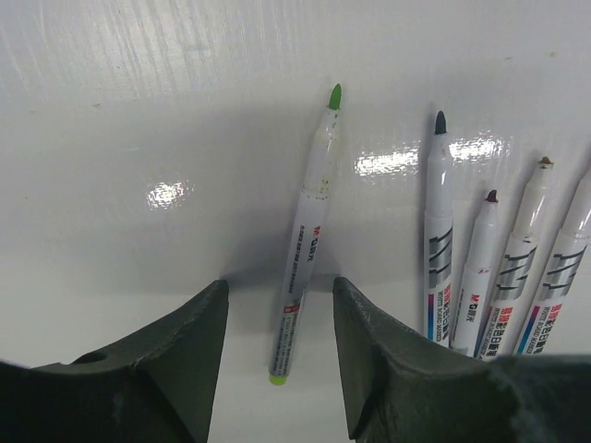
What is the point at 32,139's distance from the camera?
116 millimetres

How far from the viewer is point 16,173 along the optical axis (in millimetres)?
122

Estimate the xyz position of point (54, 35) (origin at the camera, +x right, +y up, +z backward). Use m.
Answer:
(-0.070, 0.054, -0.101)

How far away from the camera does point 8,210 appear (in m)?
0.129

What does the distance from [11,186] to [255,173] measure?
0.086m

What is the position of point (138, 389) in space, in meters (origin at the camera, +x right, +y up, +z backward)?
(-0.028, -0.029, -0.063)

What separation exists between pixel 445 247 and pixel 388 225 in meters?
0.023

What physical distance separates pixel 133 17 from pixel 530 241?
151 millimetres

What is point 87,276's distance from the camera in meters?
0.145

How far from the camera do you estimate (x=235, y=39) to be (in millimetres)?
103

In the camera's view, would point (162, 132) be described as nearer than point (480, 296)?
Yes

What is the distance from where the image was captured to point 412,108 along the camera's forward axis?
114mm

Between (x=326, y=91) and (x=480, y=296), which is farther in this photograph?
(x=480, y=296)

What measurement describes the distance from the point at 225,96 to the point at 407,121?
0.192 feet

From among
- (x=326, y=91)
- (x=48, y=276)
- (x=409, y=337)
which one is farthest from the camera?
(x=48, y=276)

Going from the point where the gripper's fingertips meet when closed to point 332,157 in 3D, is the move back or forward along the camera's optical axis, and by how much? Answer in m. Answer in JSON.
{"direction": "back", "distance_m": 0.029}

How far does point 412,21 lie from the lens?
0.334 feet

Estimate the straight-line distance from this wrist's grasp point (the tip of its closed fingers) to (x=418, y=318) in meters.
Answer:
0.065

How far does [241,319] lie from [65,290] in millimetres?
74

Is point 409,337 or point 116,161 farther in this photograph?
point 116,161

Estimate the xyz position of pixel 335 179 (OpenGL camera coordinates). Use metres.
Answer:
(0.012, 0.016, -0.126)

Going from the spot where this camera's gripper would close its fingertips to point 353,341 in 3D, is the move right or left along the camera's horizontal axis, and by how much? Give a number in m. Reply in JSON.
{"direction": "right", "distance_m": 0.023}

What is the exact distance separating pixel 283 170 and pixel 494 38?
75mm

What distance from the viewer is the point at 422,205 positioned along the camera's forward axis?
13.2cm

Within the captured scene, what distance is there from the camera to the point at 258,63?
0.349ft

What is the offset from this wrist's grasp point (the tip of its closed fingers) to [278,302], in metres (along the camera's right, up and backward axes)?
(-0.001, -0.008, -0.006)

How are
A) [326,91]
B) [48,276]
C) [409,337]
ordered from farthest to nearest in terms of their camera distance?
[48,276] > [326,91] > [409,337]
